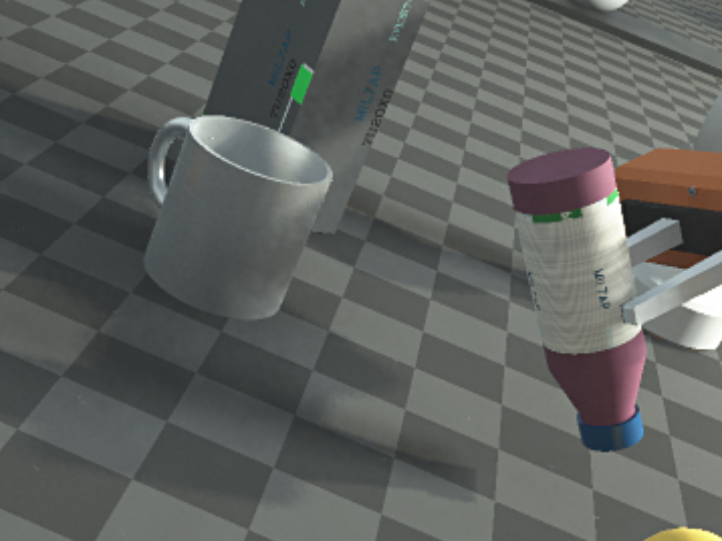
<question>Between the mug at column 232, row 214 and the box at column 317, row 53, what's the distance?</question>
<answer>156 millimeters</answer>
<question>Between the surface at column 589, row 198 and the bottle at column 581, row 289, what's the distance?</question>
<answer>42 millimeters</answer>
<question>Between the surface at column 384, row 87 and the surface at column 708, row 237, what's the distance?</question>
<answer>238 millimeters</answer>
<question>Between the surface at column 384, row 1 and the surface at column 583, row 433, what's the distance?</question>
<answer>295 millimeters</answer>
